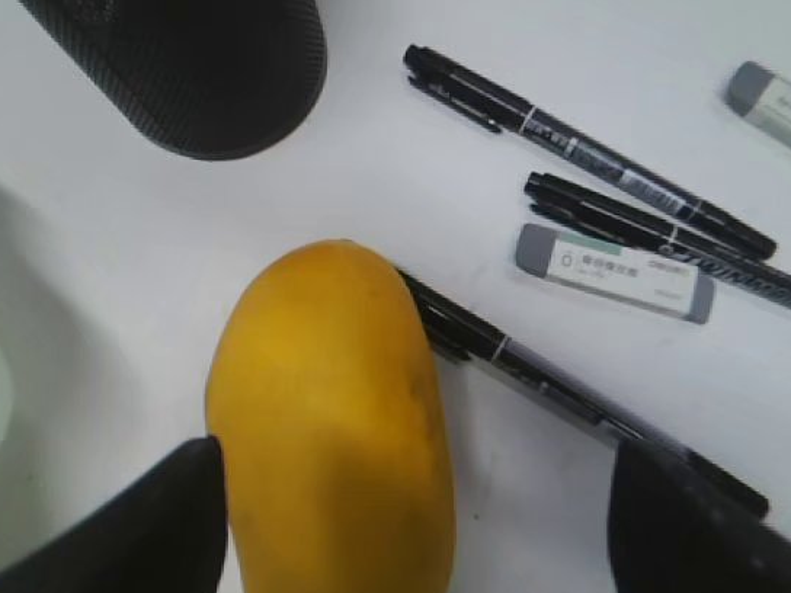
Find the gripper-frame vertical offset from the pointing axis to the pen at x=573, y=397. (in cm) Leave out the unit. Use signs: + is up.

-3.4

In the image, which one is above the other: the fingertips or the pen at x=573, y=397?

the pen at x=573, y=397

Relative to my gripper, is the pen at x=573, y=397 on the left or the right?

right

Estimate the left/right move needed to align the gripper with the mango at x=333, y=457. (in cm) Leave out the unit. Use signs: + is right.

-1.7

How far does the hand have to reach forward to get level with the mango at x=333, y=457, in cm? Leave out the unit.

3.0

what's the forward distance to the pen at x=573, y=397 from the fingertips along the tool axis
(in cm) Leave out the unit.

9.9

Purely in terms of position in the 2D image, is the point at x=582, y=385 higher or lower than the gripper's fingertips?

higher

